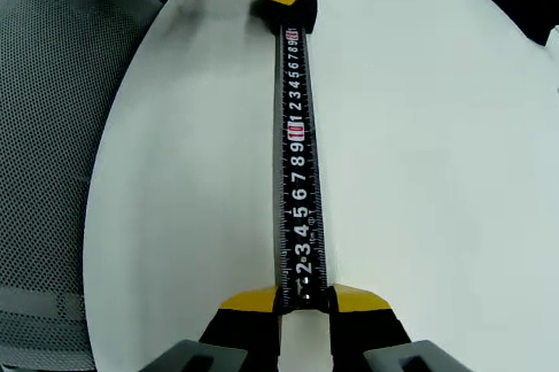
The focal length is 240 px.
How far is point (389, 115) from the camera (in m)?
0.16
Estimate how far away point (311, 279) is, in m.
0.11
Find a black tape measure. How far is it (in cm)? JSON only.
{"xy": [302, 257], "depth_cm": 11.8}
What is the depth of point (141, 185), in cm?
15.0
